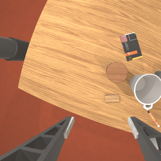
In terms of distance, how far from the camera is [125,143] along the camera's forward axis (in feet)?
3.68

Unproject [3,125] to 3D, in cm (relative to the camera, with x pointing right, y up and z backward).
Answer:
(-101.2, -55.8, -138.2)

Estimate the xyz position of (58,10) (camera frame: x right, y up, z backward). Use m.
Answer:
(-0.084, 0.242, -0.402)

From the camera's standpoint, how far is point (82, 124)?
117.3cm

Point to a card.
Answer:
(131,46)

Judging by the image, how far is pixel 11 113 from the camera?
132.2 cm

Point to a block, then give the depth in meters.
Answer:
(112, 98), 0.393 meters

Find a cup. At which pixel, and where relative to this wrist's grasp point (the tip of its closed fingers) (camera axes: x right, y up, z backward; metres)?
(147, 88), offset (0.183, 0.013, -0.234)

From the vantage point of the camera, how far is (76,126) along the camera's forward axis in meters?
1.19

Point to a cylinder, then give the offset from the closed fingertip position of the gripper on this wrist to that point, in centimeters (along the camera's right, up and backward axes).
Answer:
[116, 72], offset (7.1, 5.9, -19.1)

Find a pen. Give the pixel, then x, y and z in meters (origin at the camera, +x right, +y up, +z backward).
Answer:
[153, 118], at (0.249, -0.136, -0.378)

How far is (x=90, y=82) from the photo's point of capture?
41.0 cm

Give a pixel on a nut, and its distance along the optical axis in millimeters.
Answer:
(148,107), 375 millimeters

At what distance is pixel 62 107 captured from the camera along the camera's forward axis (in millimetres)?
439

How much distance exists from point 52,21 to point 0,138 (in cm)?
176.6

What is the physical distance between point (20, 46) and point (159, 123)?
598 millimetres

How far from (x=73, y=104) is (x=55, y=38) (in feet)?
0.75

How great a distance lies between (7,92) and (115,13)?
1378mm

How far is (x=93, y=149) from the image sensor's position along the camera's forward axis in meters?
1.19

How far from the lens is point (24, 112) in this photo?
128.3cm
